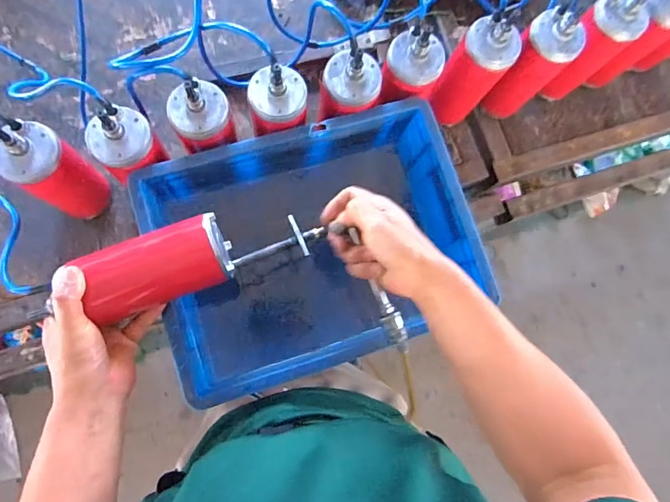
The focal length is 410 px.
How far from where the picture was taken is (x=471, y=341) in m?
0.42

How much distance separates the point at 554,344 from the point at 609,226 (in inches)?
19.74

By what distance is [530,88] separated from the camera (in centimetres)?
67.6

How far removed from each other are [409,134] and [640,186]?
1.44 m

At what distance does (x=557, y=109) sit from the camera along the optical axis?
0.74 m

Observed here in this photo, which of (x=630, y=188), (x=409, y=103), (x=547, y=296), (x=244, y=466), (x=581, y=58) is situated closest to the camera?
(x=244, y=466)

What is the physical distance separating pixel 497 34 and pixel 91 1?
2.086 ft

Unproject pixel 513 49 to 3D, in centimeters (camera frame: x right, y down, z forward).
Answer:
(23.6, -26.7, 55.7)

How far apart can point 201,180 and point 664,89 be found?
0.84 m

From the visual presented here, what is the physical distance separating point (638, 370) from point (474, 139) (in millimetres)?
1252

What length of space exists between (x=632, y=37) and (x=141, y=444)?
154.1 centimetres

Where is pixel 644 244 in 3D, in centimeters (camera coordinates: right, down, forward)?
(113.4, -2.5, 156.5)

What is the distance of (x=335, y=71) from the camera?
1.718 ft

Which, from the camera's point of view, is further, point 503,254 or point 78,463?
point 503,254

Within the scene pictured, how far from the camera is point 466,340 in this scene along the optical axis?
419 mm

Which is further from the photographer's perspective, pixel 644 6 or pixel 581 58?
pixel 581 58

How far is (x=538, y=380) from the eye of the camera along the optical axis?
39.4cm

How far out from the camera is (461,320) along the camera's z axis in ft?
1.38

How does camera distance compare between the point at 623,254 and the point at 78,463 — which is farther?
the point at 623,254

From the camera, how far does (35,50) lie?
641 mm

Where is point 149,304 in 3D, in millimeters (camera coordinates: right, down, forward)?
(-211, 61, 462)

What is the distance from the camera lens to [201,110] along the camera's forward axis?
0.49 metres

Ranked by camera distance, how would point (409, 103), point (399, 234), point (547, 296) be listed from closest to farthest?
1. point (399, 234)
2. point (409, 103)
3. point (547, 296)
